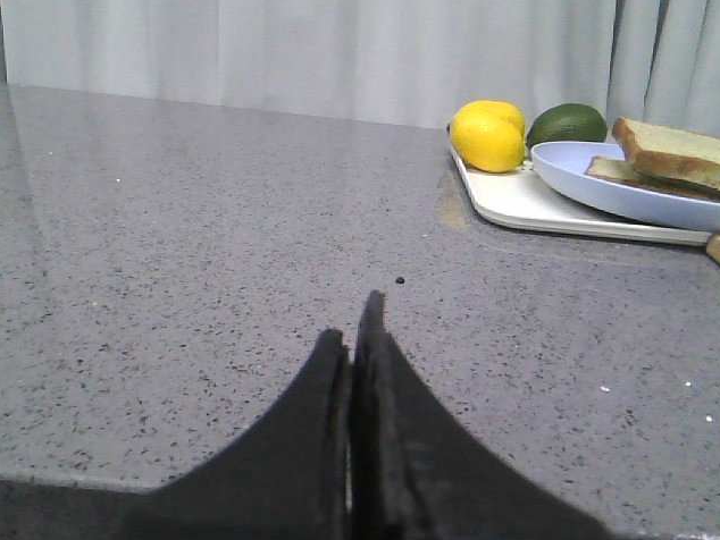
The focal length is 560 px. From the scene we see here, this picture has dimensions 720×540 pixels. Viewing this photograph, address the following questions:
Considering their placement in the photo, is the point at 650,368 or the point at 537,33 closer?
the point at 650,368

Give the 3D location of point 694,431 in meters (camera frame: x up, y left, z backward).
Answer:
(-0.069, -0.142, -0.242)

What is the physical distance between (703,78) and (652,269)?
1.585 feet

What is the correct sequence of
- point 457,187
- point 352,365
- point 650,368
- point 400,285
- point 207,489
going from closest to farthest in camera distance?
point 207,489 < point 352,365 < point 650,368 < point 400,285 < point 457,187

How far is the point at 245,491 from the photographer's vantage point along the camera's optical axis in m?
0.063

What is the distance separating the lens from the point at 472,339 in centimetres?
29.0

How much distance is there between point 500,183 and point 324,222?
0.697 ft

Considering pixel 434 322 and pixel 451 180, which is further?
pixel 451 180

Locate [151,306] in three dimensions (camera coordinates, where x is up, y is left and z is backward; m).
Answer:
(-0.019, 0.108, -0.293)

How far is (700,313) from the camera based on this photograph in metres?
0.340

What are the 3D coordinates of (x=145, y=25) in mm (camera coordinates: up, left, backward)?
(318, 278, -717)

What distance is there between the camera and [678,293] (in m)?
0.362

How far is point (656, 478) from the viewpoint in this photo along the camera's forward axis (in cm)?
21.6

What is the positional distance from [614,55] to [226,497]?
0.797 meters

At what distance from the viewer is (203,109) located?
73.3 cm

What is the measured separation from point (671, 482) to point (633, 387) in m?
0.059

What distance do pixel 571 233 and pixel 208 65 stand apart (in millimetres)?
535

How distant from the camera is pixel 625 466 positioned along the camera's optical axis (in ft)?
0.721

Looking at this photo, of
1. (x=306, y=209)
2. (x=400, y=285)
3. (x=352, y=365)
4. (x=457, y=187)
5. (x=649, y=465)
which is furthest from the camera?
(x=457, y=187)

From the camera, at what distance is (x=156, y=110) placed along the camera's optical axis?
0.702m

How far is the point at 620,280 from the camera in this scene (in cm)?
37.2

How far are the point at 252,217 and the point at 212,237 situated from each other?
47 mm

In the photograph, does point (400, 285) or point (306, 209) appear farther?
point (306, 209)
